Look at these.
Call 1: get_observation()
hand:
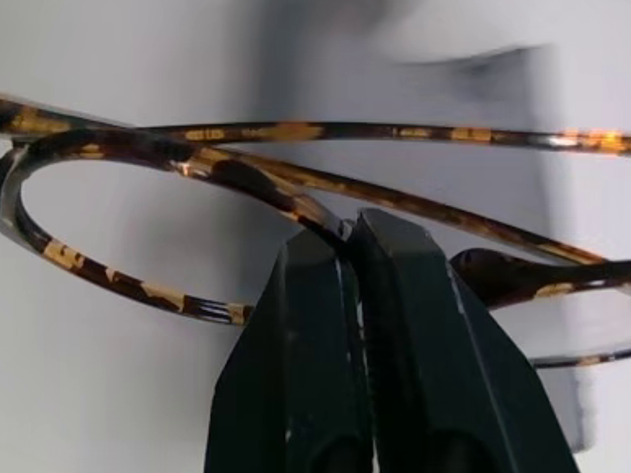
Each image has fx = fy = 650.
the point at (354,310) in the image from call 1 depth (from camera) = 3.0 in
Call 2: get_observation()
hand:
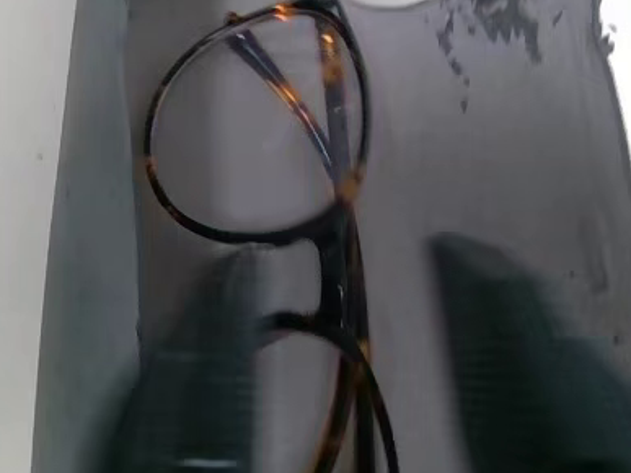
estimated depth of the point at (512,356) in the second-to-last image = 2.8 in
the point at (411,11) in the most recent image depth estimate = 6.6 in
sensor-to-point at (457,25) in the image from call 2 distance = 6.6 in
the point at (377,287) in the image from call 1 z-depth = 3.0 in
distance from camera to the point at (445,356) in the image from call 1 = 2.6 in
